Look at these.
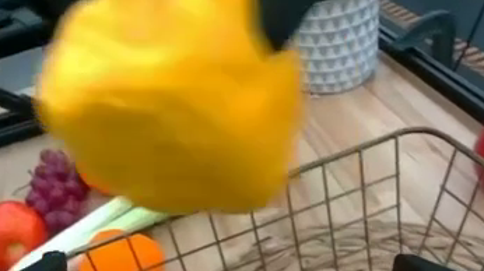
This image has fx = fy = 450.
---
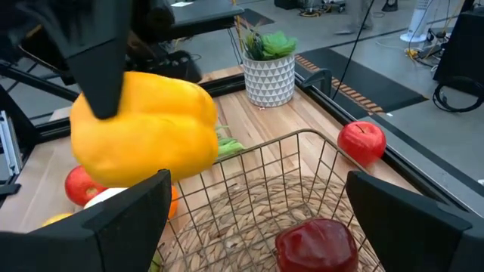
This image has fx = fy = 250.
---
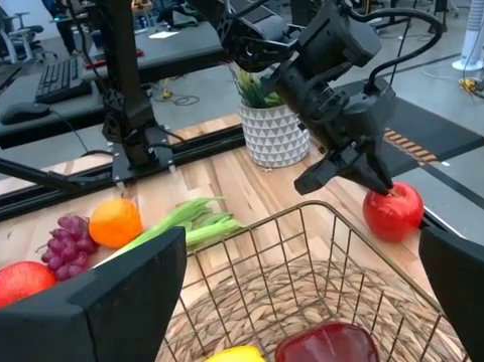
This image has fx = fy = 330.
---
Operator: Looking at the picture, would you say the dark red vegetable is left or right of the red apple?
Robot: right
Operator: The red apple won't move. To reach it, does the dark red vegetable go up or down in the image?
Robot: up
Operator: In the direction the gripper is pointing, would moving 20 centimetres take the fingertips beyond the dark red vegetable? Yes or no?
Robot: yes
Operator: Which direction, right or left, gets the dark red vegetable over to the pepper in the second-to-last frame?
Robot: left
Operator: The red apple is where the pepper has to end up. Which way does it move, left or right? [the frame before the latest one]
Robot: right
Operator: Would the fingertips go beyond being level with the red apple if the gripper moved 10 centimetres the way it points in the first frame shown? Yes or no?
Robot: no
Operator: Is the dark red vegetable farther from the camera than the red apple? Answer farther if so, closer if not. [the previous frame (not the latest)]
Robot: closer
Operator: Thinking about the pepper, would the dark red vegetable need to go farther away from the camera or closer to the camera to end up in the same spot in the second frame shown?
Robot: closer
